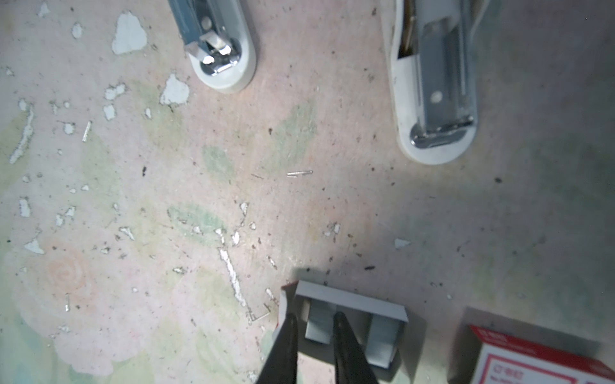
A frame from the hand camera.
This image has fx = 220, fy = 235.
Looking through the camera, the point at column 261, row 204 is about eleven centimetres away.
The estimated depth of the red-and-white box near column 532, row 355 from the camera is eight centimetres.
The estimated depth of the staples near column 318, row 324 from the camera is eleven centimetres.
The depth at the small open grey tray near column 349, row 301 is ten centimetres.
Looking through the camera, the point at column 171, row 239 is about twelve centimetres away.
